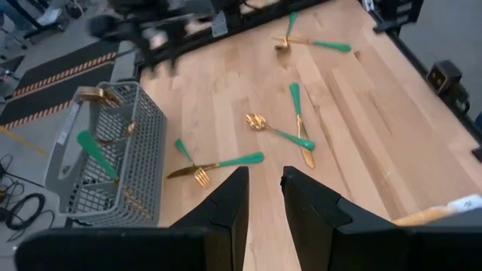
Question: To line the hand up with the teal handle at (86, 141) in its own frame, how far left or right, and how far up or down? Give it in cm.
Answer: Left: 24.4 cm, down: 7.2 cm

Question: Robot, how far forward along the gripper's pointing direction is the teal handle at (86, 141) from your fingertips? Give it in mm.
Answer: 240 mm

